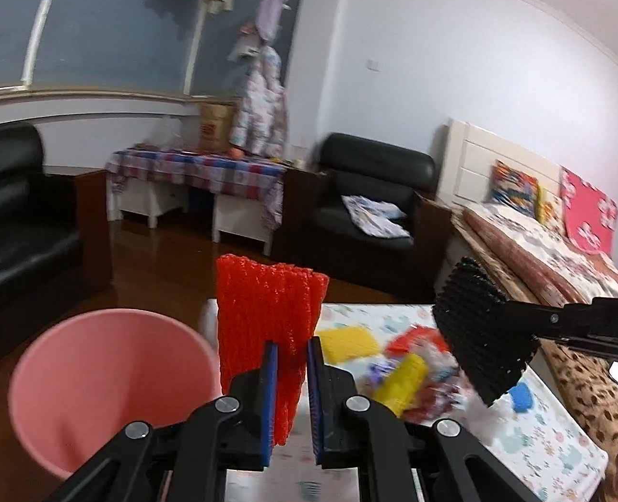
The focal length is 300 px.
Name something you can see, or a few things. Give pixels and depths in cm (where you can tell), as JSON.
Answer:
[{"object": "pink bin", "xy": [108, 378], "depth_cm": 30.2}, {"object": "red foam net", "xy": [267, 306]}, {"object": "black foam net", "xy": [482, 325]}, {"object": "bed", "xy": [554, 253]}]

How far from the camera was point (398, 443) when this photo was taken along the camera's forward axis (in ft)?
0.19

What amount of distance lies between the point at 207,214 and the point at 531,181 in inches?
97.96

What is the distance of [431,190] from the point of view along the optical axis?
187.6cm

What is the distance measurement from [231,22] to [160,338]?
107.15 inches

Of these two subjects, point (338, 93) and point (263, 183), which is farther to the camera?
point (338, 93)

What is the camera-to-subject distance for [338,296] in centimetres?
147.3

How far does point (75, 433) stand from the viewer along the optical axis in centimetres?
22.8

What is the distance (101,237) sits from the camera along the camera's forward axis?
1.02 m

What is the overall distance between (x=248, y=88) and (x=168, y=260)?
1.18m

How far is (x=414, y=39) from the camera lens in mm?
1699

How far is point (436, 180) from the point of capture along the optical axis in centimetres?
191.3

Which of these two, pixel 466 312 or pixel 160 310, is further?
pixel 160 310

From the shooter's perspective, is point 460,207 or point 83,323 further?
point 460,207

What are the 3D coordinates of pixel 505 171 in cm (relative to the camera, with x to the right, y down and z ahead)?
(135.1, -57.0, 165.7)

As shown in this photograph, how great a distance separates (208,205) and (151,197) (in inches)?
20.12

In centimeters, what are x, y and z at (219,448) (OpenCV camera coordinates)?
(-2.2, 4.9, 5.9)

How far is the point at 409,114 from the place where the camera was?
190.3cm
